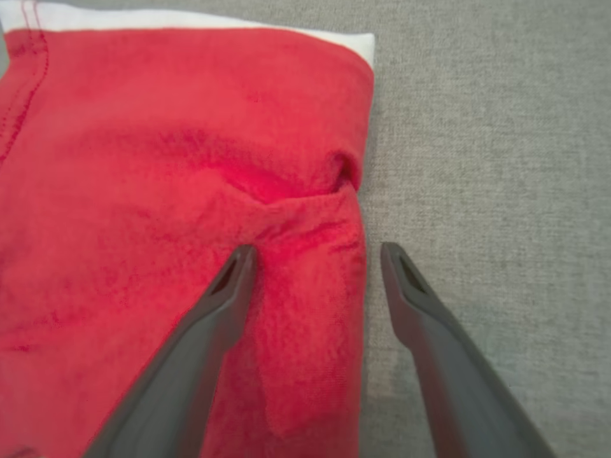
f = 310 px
**Question:** Where along the depth axis is the spot at pixel column 7, row 415, counting from the camera?
**Answer:** 3.8 inches

**Question:** Tell me if the spot at pixel column 186, row 112 is nearer to the camera than 9 inches. Return a boolean.
**Answer:** true

**Question:** Which one is deeper in the image, the spot at pixel column 177, row 106 or the spot at pixel column 224, row 306?
**Answer:** the spot at pixel column 177, row 106

**Question:** Report the depth value at the spot at pixel column 515, row 339.
**Answer:** 3.9 inches

**Question:** Has the spot at pixel column 117, row 203 got more than 2 inches of space between it and the camera? Return a boolean.
**Answer:** true

**Question:** What is the direct line distance between the spot at pixel column 186, row 112 and the spot at pixel column 117, row 203?
**Answer:** 1.4 inches

**Question:** How much distance separates the camera from the spot at pixel column 176, row 100?
**Answer:** 4.0 inches

**Question:** Report the point-to-point distance between the spot at pixel column 176, row 100 and the spot at pixel column 515, row 339.
**Answer:** 5.3 inches

